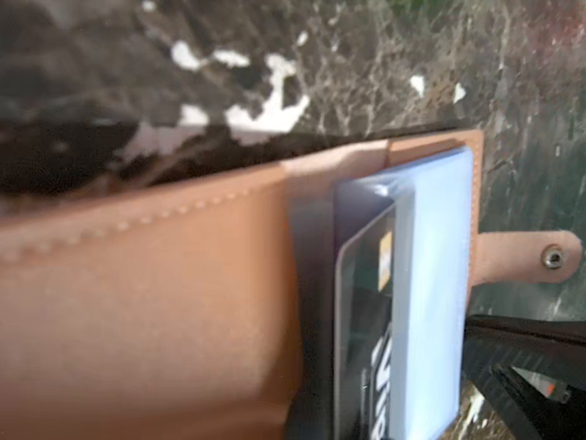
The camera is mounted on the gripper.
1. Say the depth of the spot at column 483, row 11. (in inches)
5.7 inches from the camera.
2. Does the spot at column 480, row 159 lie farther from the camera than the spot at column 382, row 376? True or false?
true
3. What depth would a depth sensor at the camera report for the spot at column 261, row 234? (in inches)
It's about 3.2 inches away.
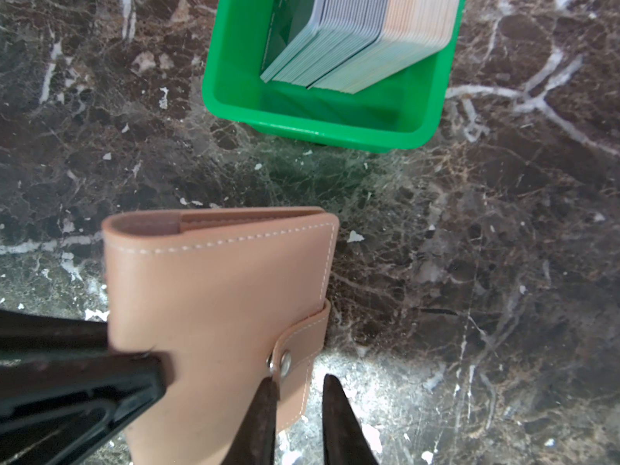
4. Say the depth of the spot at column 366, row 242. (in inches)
5.5 inches from the camera.
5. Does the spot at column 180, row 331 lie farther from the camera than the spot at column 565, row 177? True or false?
false
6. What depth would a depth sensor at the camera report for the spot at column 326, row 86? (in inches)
It's about 5.4 inches away.
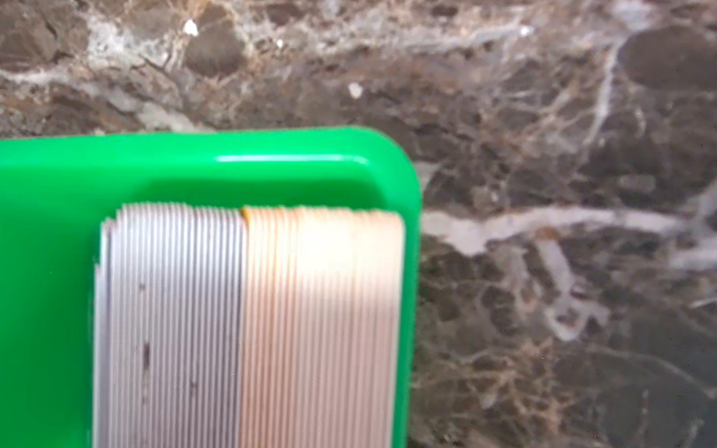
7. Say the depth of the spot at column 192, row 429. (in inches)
2.7 inches from the camera.
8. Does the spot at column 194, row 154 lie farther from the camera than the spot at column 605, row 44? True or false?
false
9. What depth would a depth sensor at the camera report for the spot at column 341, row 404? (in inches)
It's about 2.7 inches away.
